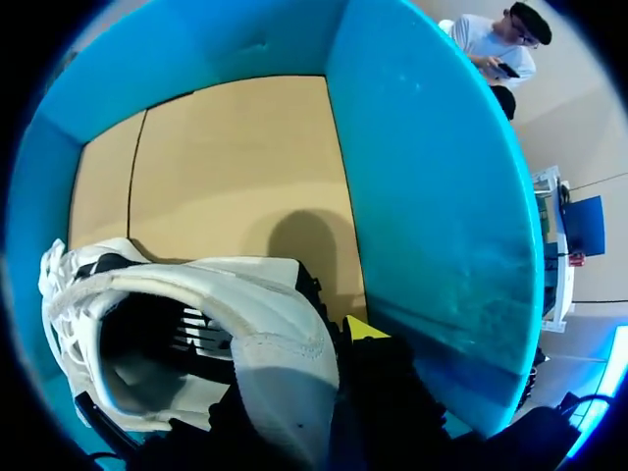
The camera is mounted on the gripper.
Question: Which is closer: point (444, 137), point (302, 139)?
Answer: point (444, 137)

Question: Along the optical axis, what's the offset from point (405, 135) to point (356, 277) in cm?
Answer: roughly 8.0 centimeters

Question: Which is farther from the spot the photo was taken from, point (211, 193) or point (451, 282)?
Answer: point (211, 193)

Question: Can you tell how far point (263, 116) is from the camera in cm?
Answer: roughly 15.8 centimeters

